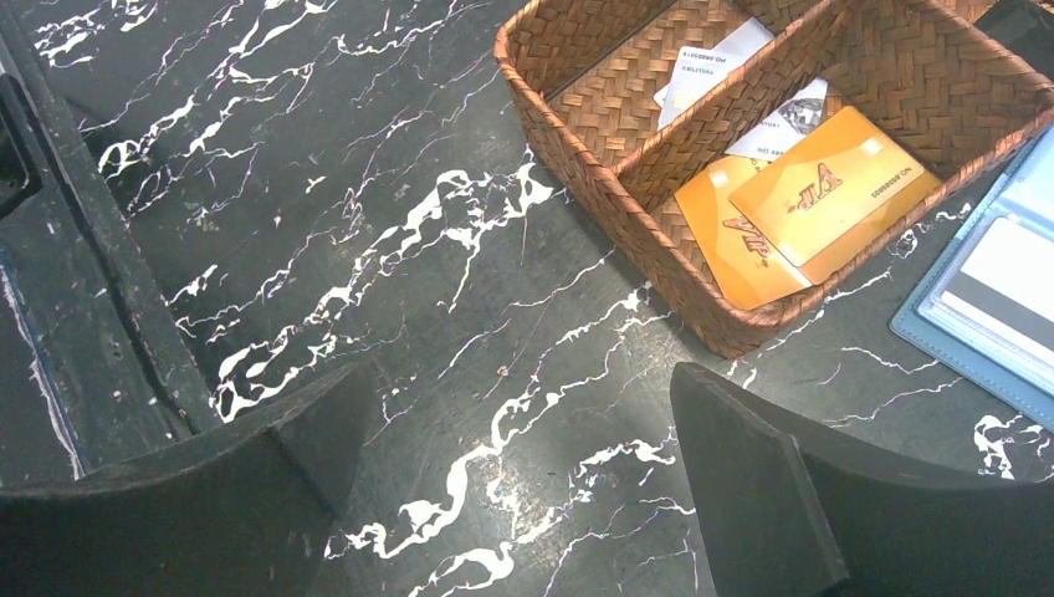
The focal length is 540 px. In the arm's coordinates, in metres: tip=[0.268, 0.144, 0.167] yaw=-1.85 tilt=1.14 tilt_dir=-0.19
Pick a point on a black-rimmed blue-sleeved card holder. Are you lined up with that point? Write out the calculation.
Black-rimmed blue-sleeved card holder: at (975, 316)
Spot straight below the gripper: (574, 408)
Offset right in the picture ~ 0.195 m
Offset up in the picture ~ 0.037 m
Picture right, in the arm's axes = (cos(yaw), sin(yaw)) = (cos(-1.85), sin(-1.85)) = (-0.276, -0.961)
Picture up, in the arm's axes = (-sin(yaw), cos(yaw)) = (0.961, -0.276)
Move = offset right * picture right + offset up * picture up = 0.195 * (-0.276, -0.961) + 0.037 * (0.961, -0.276) = (-0.018, -0.198) m
New position = tip + move = (0.268, 0.144) + (-0.018, -0.198) = (0.250, -0.054) m
Length of the move = sqrt((-0.018)**2 + (-0.198)**2) = 0.199 m
Lined up (within 0.02 m)? 0.199 >= 0.02, so no
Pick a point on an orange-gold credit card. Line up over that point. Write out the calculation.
Orange-gold credit card: at (835, 249)
Spot straight below the gripper: (574, 408)
Offset right in the picture ~ 0.140 m
Offset up in the picture ~ 0.077 m
Picture right, in the arm's axes = (cos(yaw), sin(yaw)) = (cos(-1.85), sin(-1.85)) = (-0.276, -0.961)
Picture up, in the arm's axes = (-sin(yaw), cos(yaw)) = (0.961, -0.276)
Move = offset right * picture right + offset up * picture up = 0.140 * (-0.276, -0.961) + 0.077 * (0.961, -0.276) = (0.035, -0.156) m
New position = tip + move = (0.268, 0.144) + (0.035, -0.156) = (0.303, -0.012) m
Length of the move = sqrt(0.035**2 + (-0.156)**2) = 0.160 m
Lined up already (within 0.02 m)? 0.160 >= 0.02, so no
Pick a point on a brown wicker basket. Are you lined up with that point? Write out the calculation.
Brown wicker basket: at (953, 96)
Spot straight below the gripper: (574, 408)
Offset right in the picture ~ 0.183 m
Offset up in the picture ~ 0.131 m
Picture right, in the arm's axes = (cos(yaw), sin(yaw)) = (cos(-1.85), sin(-1.85)) = (-0.276, -0.961)
Picture up, in the arm's axes = (-sin(yaw), cos(yaw)) = (0.961, -0.276)
Move = offset right * picture right + offset up * picture up = 0.183 * (-0.276, -0.961) + 0.131 * (0.961, -0.276) = (0.075, -0.212) m
New position = tip + move = (0.268, 0.144) + (0.075, -0.212) = (0.343, -0.068) m
Length of the move = sqrt(0.075**2 + (-0.212)**2) = 0.225 m
Lined up (within 0.02 m)? 0.225 >= 0.02, so no
